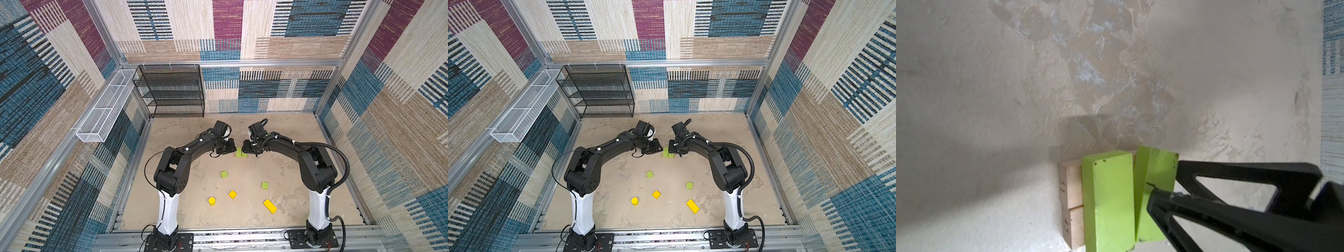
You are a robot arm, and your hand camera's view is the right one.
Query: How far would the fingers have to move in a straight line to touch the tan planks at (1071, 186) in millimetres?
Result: around 42 millimeters
